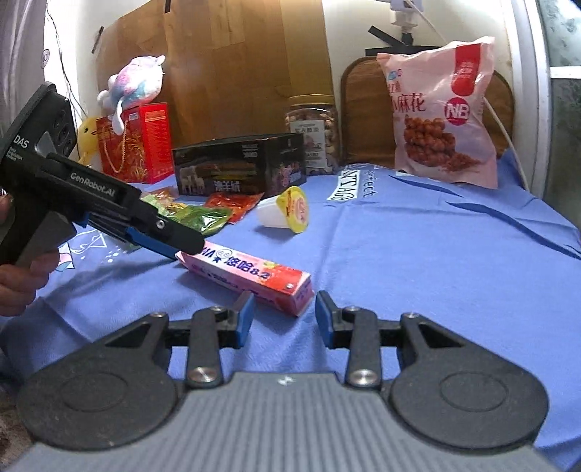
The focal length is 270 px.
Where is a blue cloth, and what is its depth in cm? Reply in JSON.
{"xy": [489, 264], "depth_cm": 17.4}
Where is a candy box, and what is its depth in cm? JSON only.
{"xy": [283, 287], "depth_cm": 15.4}
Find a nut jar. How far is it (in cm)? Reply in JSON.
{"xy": [311, 115], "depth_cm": 45.1}
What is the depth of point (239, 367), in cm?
13.5
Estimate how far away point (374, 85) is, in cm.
44.9
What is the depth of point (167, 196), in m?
0.42
